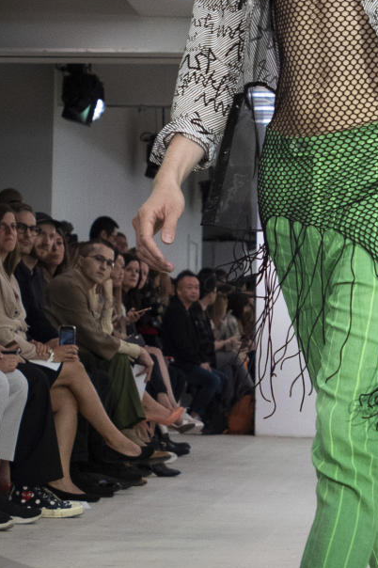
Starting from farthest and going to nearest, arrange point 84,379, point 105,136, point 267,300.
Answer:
point 105,136 > point 84,379 > point 267,300

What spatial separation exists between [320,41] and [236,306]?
10189 millimetres

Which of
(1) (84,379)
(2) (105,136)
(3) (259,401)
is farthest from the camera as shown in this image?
(2) (105,136)

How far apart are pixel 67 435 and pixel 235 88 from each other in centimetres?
342

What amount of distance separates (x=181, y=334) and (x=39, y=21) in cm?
238

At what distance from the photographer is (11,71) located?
12.3 meters

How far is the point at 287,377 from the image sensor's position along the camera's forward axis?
9768 mm

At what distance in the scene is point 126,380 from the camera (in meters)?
6.51

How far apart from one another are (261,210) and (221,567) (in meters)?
1.88

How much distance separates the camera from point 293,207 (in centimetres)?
190

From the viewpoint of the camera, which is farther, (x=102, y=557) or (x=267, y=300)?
(x=102, y=557)

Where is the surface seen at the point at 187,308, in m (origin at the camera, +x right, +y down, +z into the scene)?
(-0.01, 0.17, 9.66)

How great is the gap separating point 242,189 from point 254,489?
404 centimetres

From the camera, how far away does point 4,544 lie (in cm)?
411

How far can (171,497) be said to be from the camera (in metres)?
5.62

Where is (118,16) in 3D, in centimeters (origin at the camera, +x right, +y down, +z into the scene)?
(-50, -188, 990)

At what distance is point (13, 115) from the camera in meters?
12.3

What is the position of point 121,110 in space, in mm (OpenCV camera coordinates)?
(-734, -1892, 15405)

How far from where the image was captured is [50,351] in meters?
5.24

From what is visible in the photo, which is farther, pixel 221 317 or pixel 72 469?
pixel 221 317

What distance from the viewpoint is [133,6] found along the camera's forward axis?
9.68 m

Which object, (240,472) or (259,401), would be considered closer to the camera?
(240,472)

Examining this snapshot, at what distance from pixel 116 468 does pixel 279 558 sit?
2243mm
